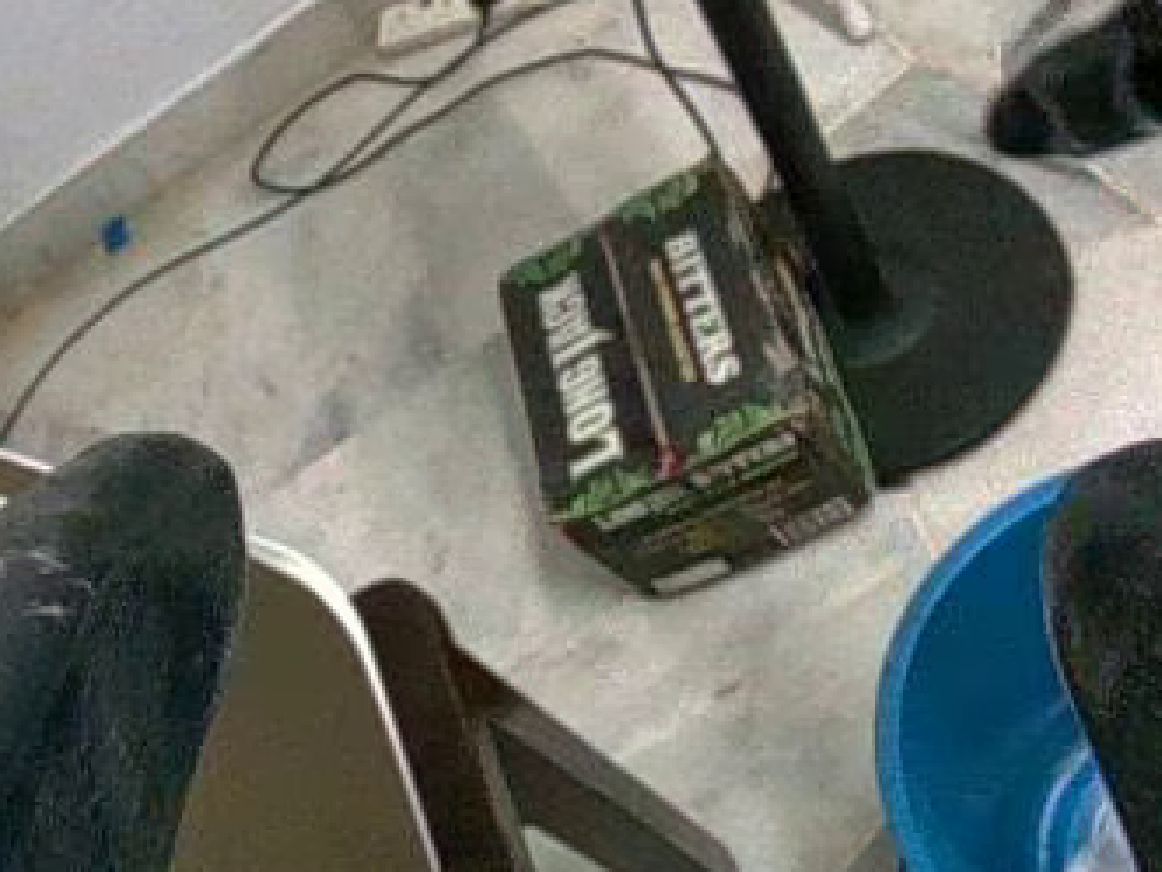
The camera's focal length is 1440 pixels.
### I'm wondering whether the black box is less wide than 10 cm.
nope

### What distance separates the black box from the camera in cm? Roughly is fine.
The camera is 89 cm from the black box.

